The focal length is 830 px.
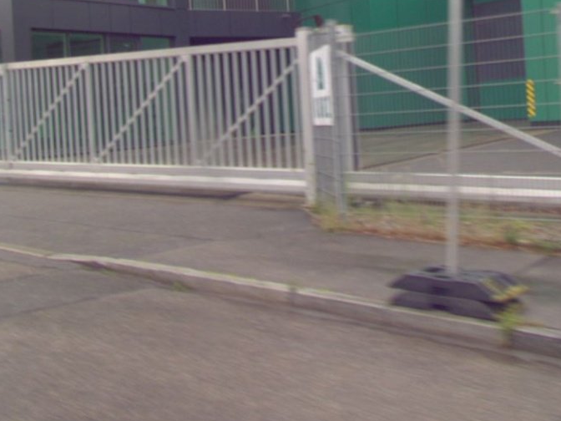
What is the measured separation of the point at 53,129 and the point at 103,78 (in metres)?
1.62

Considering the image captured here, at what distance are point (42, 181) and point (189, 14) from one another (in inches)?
511

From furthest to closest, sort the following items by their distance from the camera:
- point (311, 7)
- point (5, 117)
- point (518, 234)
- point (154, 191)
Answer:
1. point (311, 7)
2. point (5, 117)
3. point (154, 191)
4. point (518, 234)

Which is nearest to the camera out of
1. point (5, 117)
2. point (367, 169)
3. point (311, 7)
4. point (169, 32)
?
point (367, 169)

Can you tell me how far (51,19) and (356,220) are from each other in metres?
15.0

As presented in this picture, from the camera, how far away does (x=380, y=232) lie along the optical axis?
27.7 ft

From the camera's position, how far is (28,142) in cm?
1411

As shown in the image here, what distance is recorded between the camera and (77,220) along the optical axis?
34.9ft

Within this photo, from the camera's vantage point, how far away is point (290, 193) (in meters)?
10.8

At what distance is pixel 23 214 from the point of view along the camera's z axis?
11.4 m

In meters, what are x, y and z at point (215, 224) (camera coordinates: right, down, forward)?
(-0.74, 0.14, 9.66)

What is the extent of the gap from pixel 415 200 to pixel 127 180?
18.1 ft

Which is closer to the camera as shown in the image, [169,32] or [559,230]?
[559,230]

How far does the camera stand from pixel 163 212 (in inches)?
436

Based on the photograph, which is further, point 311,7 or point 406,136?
point 311,7

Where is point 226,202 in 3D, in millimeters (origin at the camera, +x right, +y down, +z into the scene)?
(-758, -121, 11876)

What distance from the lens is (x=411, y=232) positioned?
8159 mm

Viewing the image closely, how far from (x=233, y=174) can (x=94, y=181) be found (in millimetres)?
2864

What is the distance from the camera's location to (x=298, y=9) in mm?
27810

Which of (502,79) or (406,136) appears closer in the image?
(406,136)

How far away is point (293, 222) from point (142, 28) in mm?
15310

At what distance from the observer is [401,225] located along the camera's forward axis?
28.9 ft

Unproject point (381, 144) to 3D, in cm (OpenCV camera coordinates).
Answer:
(103, -65, 844)
